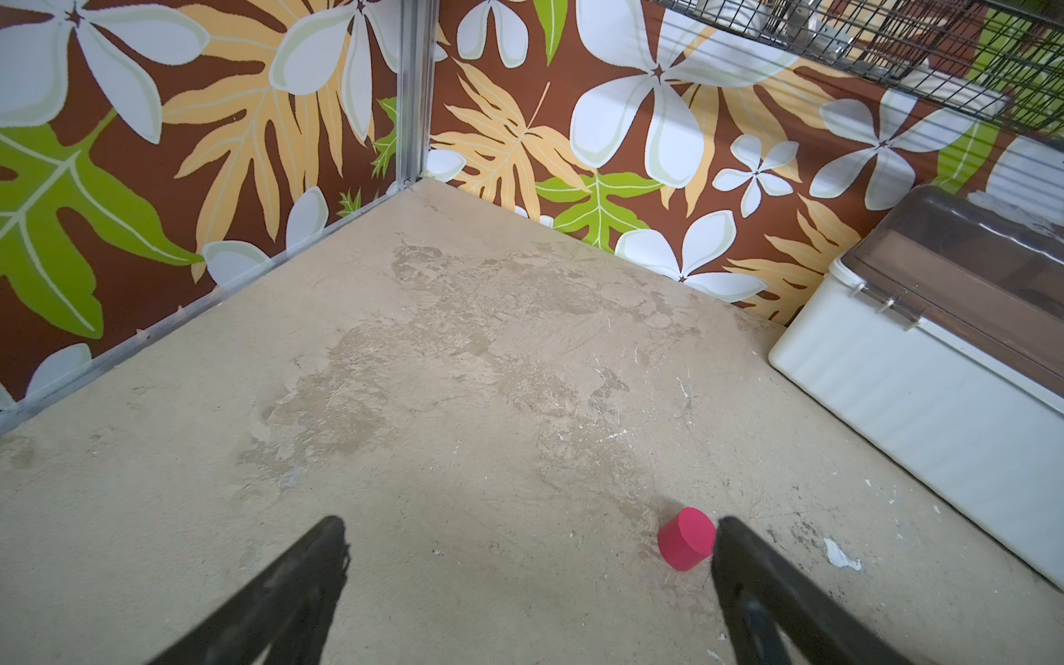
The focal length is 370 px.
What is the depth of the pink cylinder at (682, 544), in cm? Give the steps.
Physical size: about 4.2 cm
Edge pixels: (665, 560), (710, 520)
Apparent size = sqrt((710 - 665)^2 + (560 - 520)^2) = 60 px
Distance from the camera = focal length * physical size / apparent size = 370 * 4.2 / 60 = 25.9 cm
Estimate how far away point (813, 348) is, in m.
0.418
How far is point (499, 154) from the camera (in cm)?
58.6
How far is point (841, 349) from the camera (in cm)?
39.9
